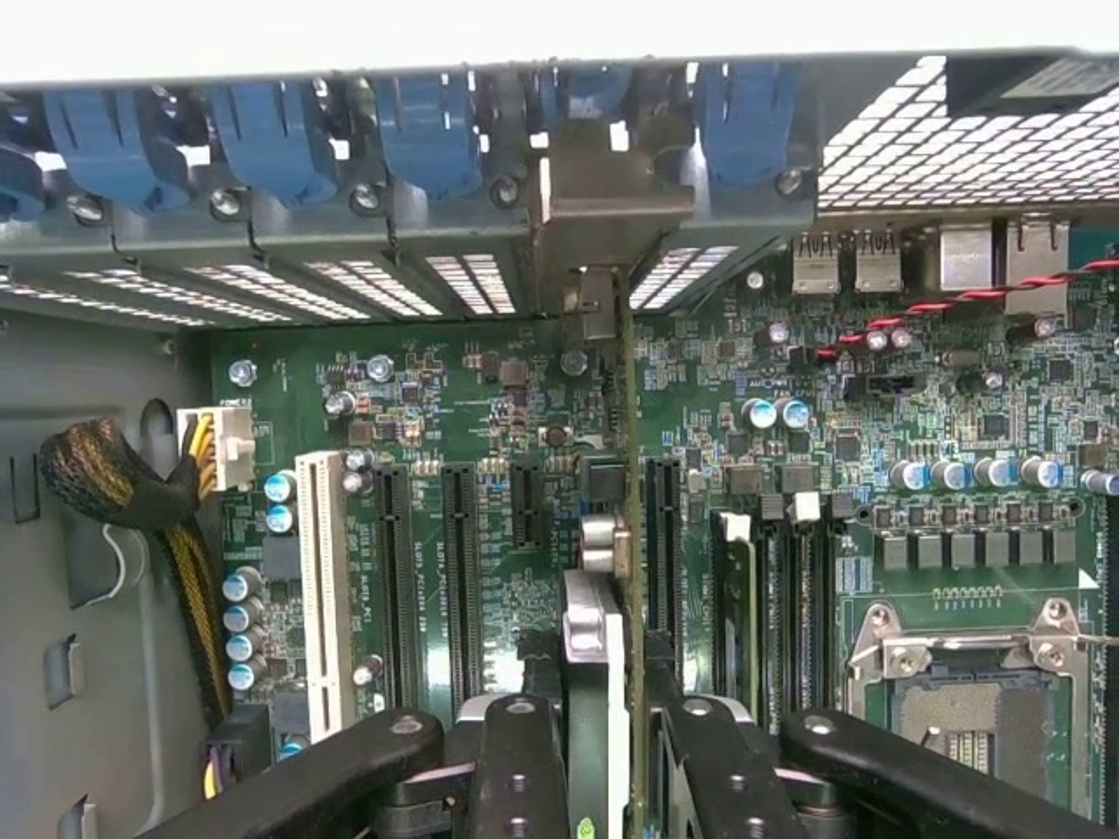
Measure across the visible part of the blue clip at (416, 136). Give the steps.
Real span ≈ 1.1 cm
Opposite edges: (384, 141), (471, 130)
Span in the image = sqrt((471 - 384)^2 + (141 - 130)^2) = 88 px
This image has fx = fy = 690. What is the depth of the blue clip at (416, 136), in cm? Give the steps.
Distance = focal length * real span / span in the image = 690 * 1.1 / 88 = 8.6 cm
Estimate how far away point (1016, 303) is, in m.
0.181
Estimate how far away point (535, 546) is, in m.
0.209
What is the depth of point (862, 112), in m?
0.113
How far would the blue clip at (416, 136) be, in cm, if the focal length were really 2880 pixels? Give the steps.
Distance = focal length * real span / span in the image = 2880 * 1.1 / 88 = 36.0 cm
